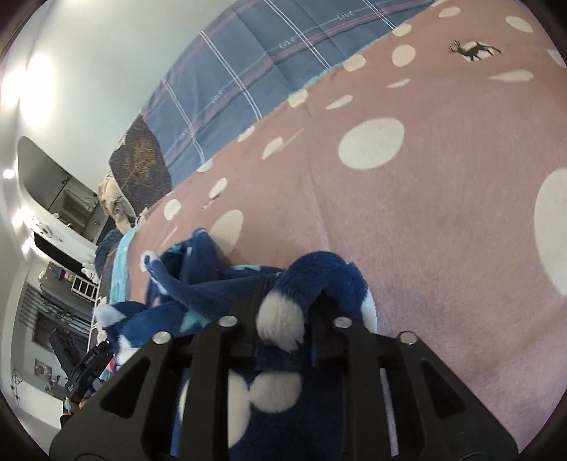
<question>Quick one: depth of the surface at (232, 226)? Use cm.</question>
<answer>25.9 cm</answer>
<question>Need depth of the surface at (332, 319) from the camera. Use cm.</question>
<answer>8.1 cm</answer>
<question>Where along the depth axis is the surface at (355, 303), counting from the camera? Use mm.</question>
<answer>94 mm</answer>
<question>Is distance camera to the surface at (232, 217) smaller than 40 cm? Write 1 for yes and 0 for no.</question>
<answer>1</answer>
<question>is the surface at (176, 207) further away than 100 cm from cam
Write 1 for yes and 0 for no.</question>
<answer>0</answer>
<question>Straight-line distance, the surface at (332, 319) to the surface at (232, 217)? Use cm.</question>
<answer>21.3 cm</answer>
